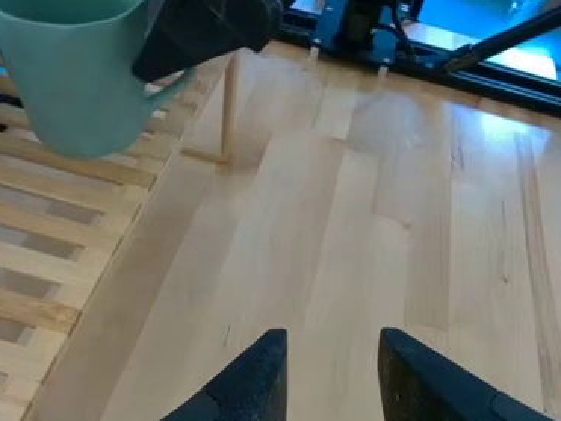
Suppose each object is pasted where the other one was. Is the green mug now to the right or left of the handle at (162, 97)?
=> Right
Would the handle be in the half of this photo touching the neighbouring image if the neighbour went on the right?
=> No
From the wrist camera's view, if the gripper slides right, is it moving away from or toward the green mug?
=> Away from
